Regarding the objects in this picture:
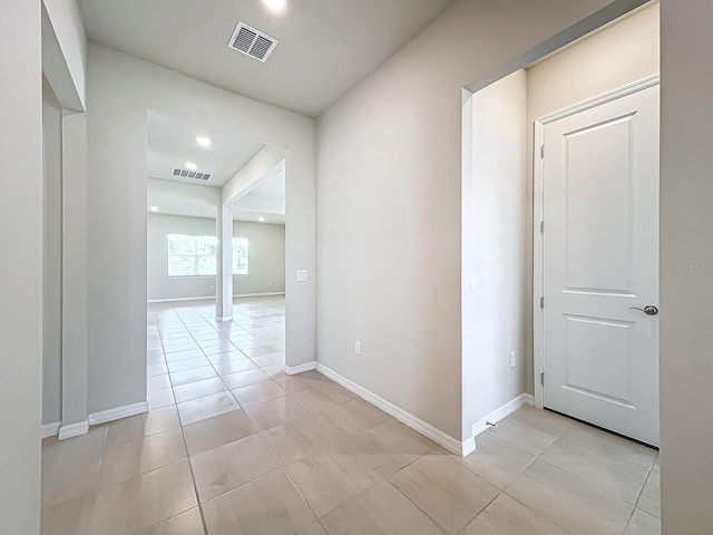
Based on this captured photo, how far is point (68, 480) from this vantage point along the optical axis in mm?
1568

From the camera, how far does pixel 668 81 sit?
1.02 m

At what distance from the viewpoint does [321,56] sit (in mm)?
2285

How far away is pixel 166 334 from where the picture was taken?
4.87 metres

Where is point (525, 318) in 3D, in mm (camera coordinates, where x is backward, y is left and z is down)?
(-2510, -1548, 465)

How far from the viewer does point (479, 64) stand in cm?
168

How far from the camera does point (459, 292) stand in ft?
5.92

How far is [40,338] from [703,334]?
240cm

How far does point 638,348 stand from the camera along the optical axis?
1.92 metres

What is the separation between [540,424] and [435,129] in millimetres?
2409

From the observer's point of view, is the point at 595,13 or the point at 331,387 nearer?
the point at 595,13

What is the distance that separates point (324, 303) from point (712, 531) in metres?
2.79

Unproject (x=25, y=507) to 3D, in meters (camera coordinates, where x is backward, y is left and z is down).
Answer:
(-0.87, 1.06, 0.76)

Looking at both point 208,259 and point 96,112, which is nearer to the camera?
point 96,112

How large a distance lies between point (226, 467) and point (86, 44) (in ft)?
10.5

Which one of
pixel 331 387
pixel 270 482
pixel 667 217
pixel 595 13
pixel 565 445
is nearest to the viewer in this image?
pixel 667 217

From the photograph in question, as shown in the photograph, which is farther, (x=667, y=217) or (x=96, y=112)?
(x=96, y=112)

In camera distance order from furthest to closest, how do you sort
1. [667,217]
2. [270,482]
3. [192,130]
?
[192,130], [270,482], [667,217]

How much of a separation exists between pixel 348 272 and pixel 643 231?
7.52 ft

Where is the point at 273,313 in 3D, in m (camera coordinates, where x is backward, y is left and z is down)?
(-6.95, 2.11, 1.17)

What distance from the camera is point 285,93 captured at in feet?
9.18

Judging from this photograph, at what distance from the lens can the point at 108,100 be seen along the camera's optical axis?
7.21ft

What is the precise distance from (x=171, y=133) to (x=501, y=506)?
504cm
